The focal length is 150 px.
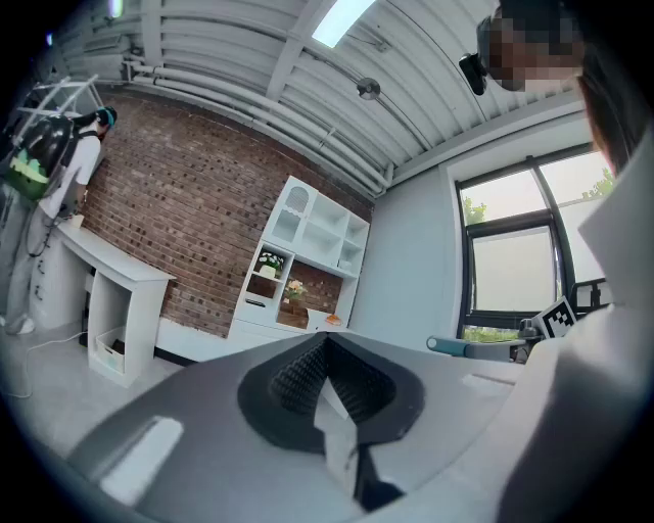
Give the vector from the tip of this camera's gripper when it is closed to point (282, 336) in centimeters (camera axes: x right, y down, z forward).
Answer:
(-25.9, 38.8, 69.3)

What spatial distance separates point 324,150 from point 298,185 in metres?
0.685

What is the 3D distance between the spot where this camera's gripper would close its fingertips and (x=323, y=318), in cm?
154.2

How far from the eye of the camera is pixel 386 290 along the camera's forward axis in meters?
1.655

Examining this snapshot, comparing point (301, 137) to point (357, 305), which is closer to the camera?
point (301, 137)

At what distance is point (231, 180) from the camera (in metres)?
1.302

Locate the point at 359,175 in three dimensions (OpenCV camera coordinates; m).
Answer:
(0.412, -1.074, 1.807)

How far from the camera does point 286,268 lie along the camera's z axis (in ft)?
4.174

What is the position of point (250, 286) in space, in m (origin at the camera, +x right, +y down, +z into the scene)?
(-0.706, 0.256, 1.337)

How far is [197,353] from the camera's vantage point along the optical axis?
2.650 feet

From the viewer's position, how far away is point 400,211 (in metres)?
1.887

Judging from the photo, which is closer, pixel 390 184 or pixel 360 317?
pixel 360 317

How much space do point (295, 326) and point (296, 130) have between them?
191.6 cm

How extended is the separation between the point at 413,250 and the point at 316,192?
118.5 cm

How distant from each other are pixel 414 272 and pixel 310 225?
1149 millimetres

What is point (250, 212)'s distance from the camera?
1.395 metres

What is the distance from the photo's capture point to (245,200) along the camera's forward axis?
4.505ft

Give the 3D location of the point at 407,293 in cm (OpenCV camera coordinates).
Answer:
(81.2, 35.2, 143.7)

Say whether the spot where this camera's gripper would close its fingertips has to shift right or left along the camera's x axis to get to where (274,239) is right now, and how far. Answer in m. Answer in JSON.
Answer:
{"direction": "left", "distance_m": 0.422}

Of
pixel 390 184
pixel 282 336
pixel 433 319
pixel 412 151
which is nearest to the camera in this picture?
pixel 282 336

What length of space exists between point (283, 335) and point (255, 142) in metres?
1.988

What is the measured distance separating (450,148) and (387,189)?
1096mm

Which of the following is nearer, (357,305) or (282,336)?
(282,336)

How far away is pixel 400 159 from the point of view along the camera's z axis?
6.031 feet

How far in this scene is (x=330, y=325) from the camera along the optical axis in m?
1.354

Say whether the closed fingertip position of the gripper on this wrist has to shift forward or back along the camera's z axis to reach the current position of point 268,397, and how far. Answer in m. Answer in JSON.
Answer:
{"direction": "back", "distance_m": 0.069}

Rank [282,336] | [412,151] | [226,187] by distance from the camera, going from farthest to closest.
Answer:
[412,151] > [226,187] > [282,336]
